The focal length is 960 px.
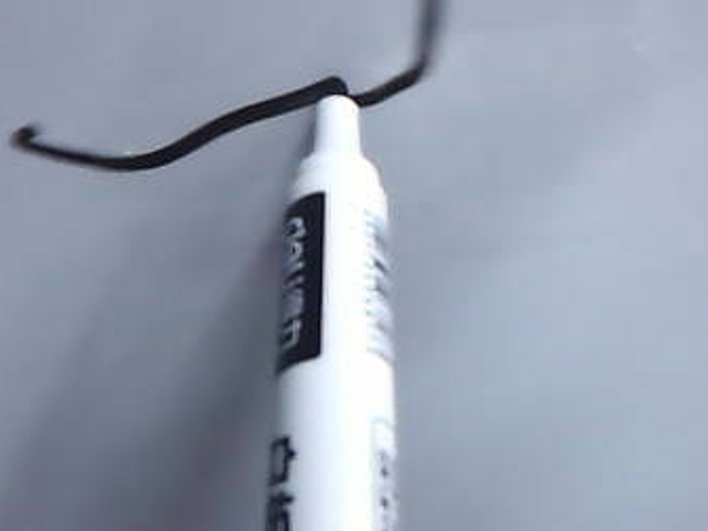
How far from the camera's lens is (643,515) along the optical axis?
18.4cm

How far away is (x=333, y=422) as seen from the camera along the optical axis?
11.1cm

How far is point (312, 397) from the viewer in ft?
0.371

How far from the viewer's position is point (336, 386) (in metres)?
0.114

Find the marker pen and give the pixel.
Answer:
(327, 483)
